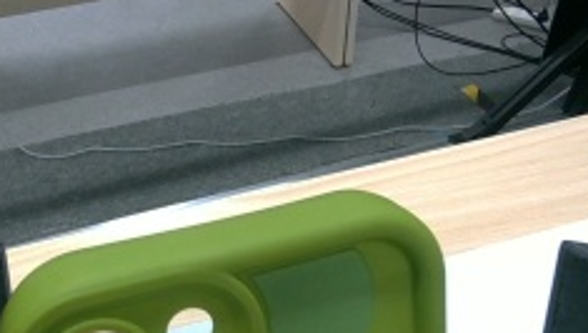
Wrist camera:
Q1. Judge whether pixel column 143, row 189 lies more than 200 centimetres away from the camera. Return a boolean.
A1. false

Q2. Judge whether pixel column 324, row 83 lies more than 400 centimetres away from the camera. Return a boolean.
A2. false

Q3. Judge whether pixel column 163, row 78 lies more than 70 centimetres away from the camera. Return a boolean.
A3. true

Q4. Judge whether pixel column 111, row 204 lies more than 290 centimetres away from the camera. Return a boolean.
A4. false

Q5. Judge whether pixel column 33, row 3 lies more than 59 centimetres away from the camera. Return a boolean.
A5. true

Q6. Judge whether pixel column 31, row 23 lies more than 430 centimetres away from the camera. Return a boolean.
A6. false

